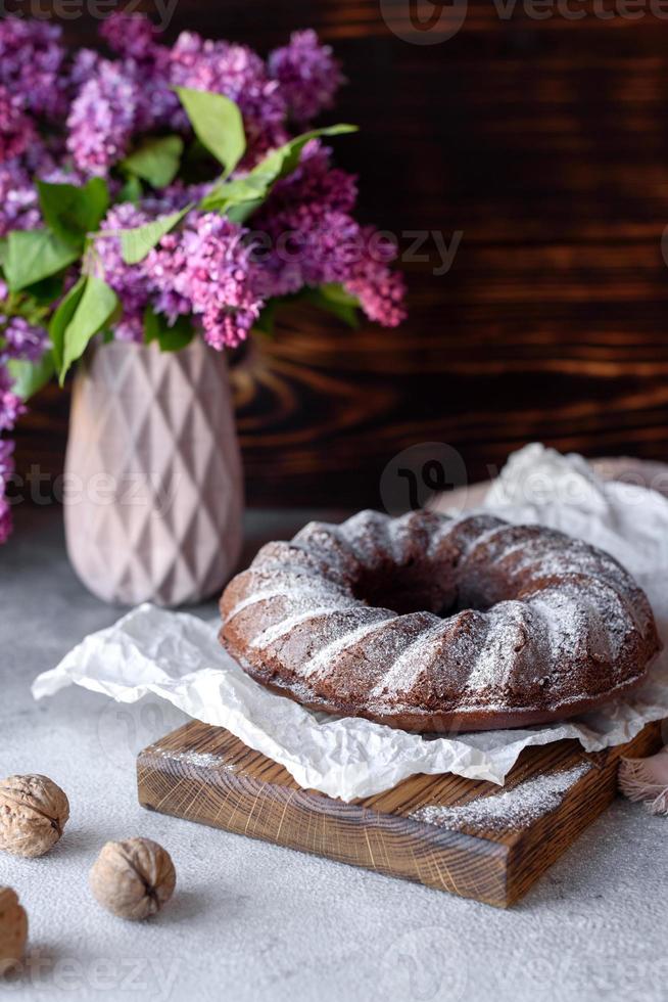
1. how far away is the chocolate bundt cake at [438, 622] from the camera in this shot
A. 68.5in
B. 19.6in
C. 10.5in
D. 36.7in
D. 36.7in
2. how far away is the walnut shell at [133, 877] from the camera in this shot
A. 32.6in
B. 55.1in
A. 32.6in
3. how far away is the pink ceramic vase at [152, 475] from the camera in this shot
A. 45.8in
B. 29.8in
A. 45.8in
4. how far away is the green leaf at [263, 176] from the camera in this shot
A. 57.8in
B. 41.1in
B. 41.1in
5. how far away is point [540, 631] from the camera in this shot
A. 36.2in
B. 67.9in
A. 36.2in
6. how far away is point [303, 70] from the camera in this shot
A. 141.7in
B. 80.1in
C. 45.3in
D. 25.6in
C. 45.3in
